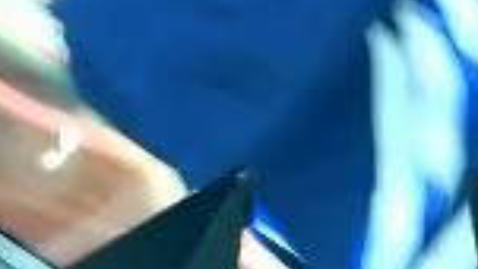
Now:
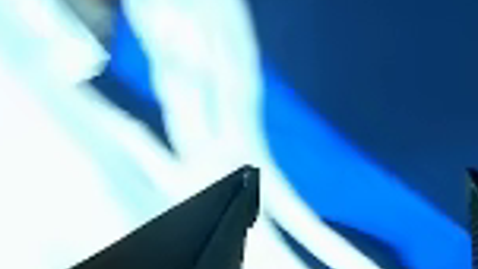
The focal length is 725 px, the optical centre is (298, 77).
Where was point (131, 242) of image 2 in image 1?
on the gripper
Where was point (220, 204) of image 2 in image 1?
on the gripper
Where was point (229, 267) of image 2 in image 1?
on the gripper
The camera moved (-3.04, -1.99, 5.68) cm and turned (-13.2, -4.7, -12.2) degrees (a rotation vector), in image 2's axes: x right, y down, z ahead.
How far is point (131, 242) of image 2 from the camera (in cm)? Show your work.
Same point in image 1: it moves with the camera, so can't triangulate
Depth by eye ~ 12.3 cm
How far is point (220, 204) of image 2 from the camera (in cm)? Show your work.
Same point in image 1: it moves with the camera, so can't triangulate
Depth by eye ~ 14.1 cm
